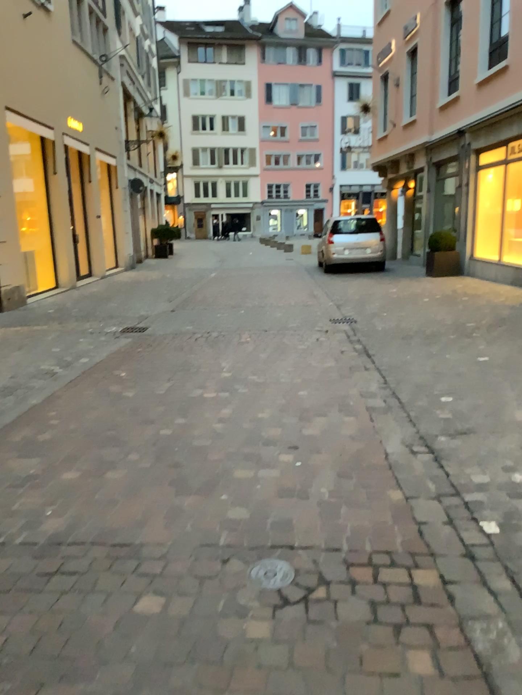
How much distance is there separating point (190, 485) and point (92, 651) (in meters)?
1.17

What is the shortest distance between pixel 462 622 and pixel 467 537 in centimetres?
56

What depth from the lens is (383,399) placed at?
4230 millimetres

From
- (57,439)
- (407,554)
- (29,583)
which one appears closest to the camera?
(29,583)

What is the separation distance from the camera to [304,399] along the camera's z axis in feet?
14.0

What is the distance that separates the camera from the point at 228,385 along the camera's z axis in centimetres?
462

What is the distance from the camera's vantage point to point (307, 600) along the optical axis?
6.56ft

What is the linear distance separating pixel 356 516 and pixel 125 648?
46.7 inches

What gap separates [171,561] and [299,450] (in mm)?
1262

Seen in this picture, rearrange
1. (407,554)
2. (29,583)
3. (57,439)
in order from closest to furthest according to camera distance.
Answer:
(29,583) → (407,554) → (57,439)

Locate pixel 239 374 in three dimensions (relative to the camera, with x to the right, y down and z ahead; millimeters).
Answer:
(-176, 298, 4906)

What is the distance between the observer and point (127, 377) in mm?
4949

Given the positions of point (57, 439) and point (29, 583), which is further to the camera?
point (57, 439)

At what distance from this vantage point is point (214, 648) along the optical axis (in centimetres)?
176

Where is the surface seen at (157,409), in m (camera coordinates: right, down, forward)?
(-0.73, 0.50, 4.11)

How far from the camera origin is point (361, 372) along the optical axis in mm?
4906

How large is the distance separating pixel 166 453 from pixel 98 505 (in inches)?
26.0

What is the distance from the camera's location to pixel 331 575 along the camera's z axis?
7.02 feet

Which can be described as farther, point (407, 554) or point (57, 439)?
point (57, 439)

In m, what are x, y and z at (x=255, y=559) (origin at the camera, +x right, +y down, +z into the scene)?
(-0.02, 0.86, 2.24)

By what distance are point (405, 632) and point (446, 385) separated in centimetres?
283

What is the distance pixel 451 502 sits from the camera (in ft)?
8.89
